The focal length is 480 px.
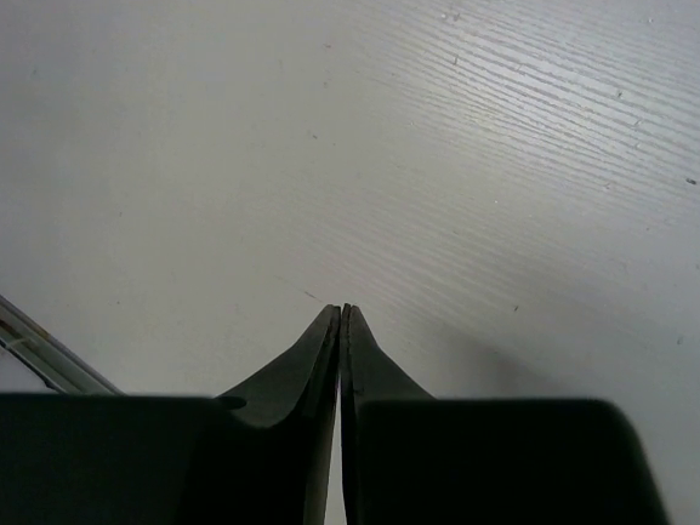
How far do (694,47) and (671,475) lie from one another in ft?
0.659

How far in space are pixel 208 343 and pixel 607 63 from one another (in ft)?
0.968

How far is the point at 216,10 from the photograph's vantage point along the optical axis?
307 mm

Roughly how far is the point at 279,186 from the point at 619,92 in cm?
19.3

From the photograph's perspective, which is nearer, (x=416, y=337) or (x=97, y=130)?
(x=416, y=337)

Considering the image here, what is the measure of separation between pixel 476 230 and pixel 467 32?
4.08 inches

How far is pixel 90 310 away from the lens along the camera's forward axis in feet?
1.281

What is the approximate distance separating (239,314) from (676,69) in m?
0.280

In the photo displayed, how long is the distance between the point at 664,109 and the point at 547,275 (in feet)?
0.303

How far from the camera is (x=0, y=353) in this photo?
0.441 metres

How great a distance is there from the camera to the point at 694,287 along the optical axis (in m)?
0.213

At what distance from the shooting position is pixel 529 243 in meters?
0.242

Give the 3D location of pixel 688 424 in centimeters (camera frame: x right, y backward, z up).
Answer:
(16.2, -22.0, -7.8)

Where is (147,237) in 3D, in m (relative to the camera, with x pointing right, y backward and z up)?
(-0.150, -0.354, 0.019)

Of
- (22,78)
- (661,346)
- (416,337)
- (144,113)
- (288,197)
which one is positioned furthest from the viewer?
(22,78)

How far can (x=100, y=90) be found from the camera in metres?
0.359

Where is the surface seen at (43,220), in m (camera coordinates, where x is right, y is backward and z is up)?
(-0.258, -0.403, 0.036)

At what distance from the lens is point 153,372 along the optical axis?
367 mm

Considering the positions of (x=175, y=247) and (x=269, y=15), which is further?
(x=175, y=247)

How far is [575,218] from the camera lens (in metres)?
0.232

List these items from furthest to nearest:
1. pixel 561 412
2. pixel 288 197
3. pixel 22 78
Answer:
1. pixel 22 78
2. pixel 288 197
3. pixel 561 412

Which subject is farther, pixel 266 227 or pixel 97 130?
pixel 97 130

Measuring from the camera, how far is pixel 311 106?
286 mm
